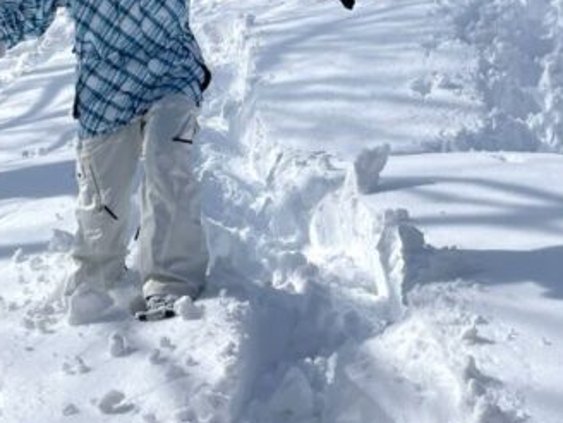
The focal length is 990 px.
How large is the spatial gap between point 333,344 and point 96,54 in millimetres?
1214

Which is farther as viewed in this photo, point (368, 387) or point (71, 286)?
point (71, 286)

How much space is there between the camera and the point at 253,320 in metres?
3.19

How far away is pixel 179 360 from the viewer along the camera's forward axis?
295cm

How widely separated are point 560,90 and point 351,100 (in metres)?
1.12

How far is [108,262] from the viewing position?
3.38 m

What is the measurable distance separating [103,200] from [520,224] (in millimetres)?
1478

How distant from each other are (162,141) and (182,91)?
0.59 feet

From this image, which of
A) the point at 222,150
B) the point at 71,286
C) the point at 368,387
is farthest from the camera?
the point at 222,150

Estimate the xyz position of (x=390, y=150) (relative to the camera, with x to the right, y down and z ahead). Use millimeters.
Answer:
(492, -279, 4455)

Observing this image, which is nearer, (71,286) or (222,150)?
(71,286)

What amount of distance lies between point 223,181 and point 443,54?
1.68 metres

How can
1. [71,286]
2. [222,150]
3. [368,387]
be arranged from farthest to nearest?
1. [222,150]
2. [71,286]
3. [368,387]

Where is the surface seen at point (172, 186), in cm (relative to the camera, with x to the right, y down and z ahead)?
(-36, -8, 325)

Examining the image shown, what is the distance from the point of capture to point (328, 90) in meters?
5.24

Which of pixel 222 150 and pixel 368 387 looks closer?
pixel 368 387

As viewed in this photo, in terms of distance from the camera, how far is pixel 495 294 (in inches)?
121

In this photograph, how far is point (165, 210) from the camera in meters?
3.28

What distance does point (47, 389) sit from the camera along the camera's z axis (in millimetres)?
2873

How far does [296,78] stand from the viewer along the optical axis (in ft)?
17.9

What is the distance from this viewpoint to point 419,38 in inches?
226

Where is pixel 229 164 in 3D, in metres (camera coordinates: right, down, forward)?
(-0.25, -0.23, 4.80)

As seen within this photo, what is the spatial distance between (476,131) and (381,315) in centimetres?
181
